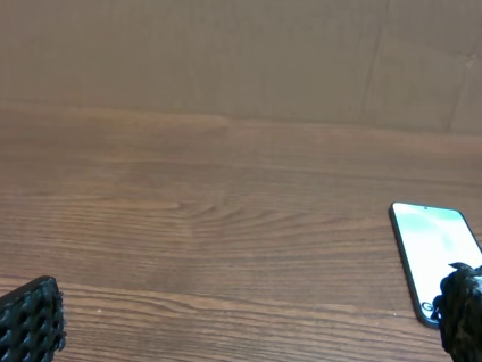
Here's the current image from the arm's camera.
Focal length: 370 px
Report fingertip-to-phone at <438, 244> range.
32.7 cm
